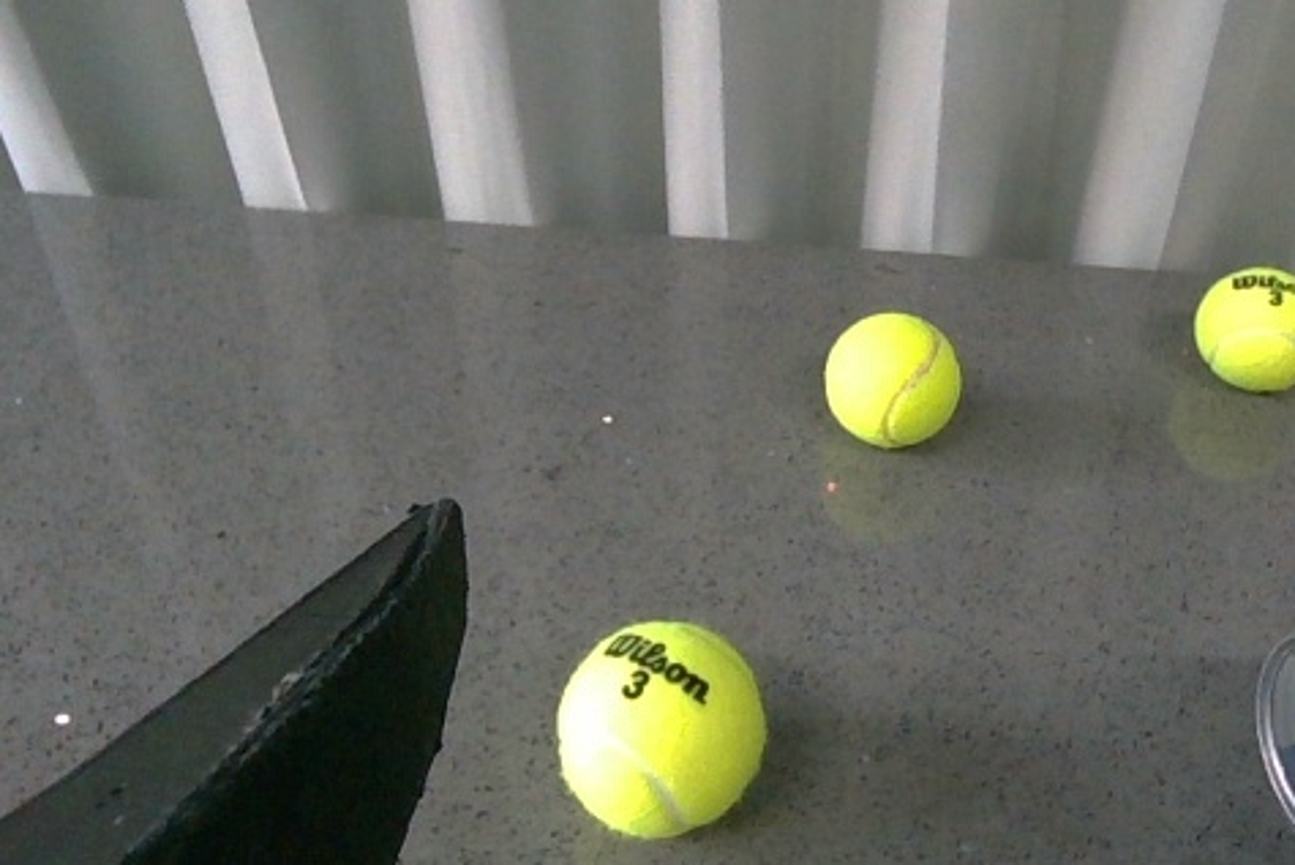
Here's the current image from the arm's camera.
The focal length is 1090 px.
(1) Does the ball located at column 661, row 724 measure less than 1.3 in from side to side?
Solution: no
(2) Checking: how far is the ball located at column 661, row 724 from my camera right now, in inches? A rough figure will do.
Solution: 13
